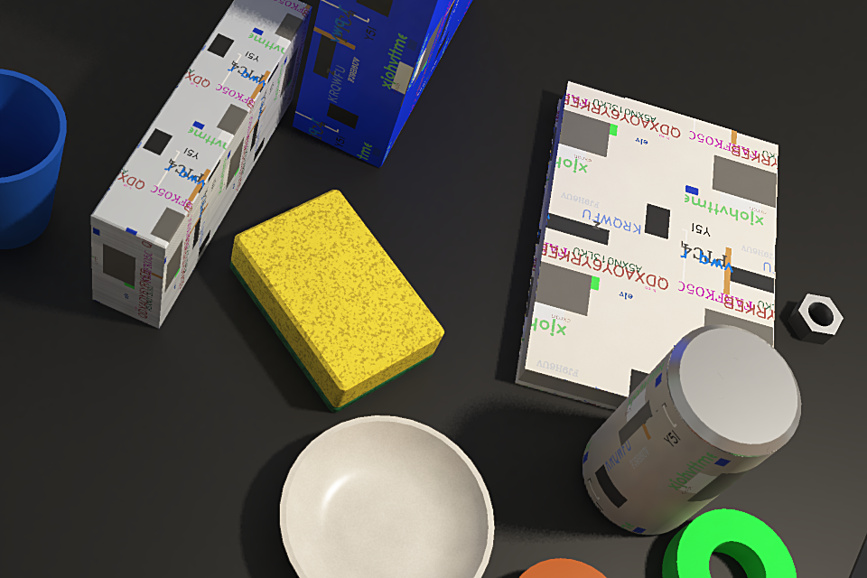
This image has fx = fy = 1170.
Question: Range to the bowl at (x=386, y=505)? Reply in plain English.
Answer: The bowl at (x=386, y=505) lies at roughly 592 mm from the camera.

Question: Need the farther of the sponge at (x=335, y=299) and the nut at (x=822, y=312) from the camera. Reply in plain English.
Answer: Between the sponge at (x=335, y=299) and the nut at (x=822, y=312), the one lying at greater depth is the nut.

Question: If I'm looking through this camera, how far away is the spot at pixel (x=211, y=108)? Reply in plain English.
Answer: The spot at pixel (x=211, y=108) lies at roughly 589 mm from the camera.

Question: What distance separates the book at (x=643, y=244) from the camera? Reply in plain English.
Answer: Seen from the camera, the book at (x=643, y=244) lies at a depth of 693 mm.

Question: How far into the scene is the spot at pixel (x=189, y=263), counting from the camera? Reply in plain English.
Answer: The image puts the spot at pixel (x=189, y=263) at a depth of 616 mm.

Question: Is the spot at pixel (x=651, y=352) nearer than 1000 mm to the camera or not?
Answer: Yes.

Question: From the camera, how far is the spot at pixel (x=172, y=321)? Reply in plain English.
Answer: The spot at pixel (x=172, y=321) has a depth from the camera of 618 mm.

